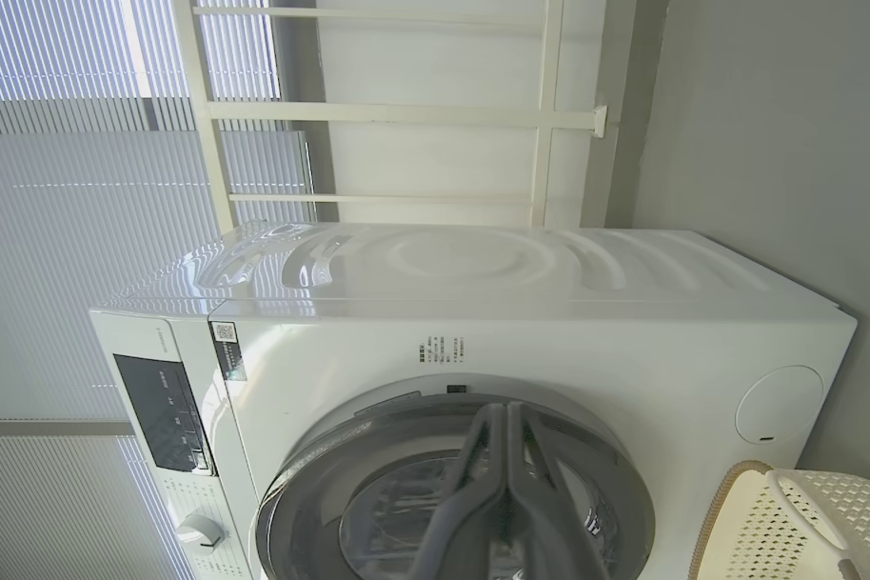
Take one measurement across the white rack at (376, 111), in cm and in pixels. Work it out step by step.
Actual size ≈ 89.8 cm
Edge pixels: (194, 116), (605, 106)
Apparent size = sqrt((605 - 194)^2 + (116 - 106)^2) = 411 px
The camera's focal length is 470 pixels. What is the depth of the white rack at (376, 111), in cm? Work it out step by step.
Distance from the camera = focal length * actual size / apparent size = 470 * 89.8 / 411 = 102.7 cm
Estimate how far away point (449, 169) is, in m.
1.15
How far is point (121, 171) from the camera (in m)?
1.14
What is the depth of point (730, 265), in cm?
57.8
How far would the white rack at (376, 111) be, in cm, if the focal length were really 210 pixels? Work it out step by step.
Distance from the camera = focal length * actual size / apparent size = 210 * 89.8 / 411 = 45.9 cm
